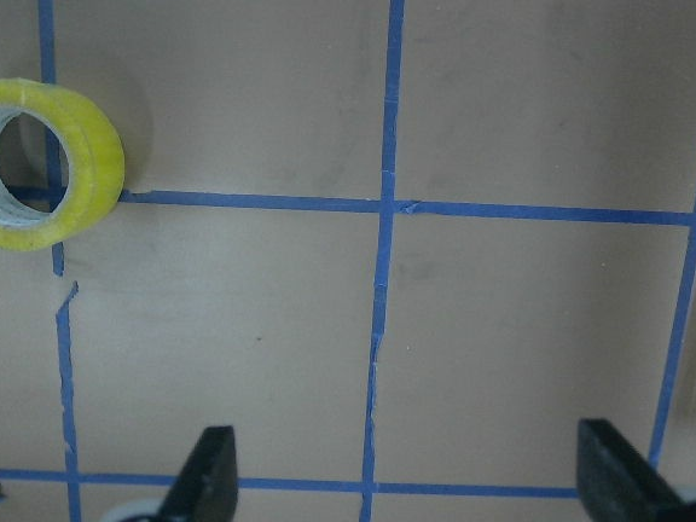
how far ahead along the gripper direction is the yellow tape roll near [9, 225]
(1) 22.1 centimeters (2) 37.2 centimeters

1

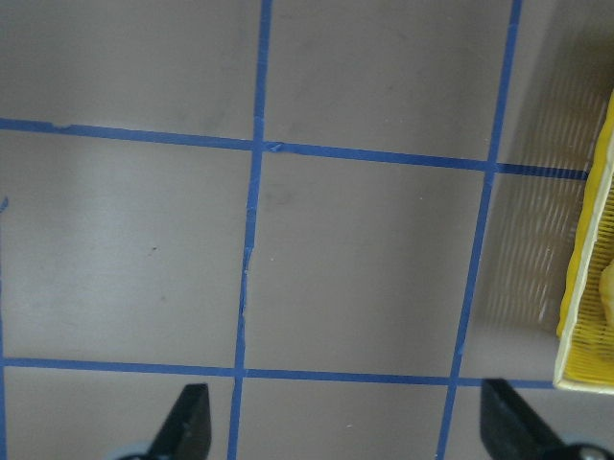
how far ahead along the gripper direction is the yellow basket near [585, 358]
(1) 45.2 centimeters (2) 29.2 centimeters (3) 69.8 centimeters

2

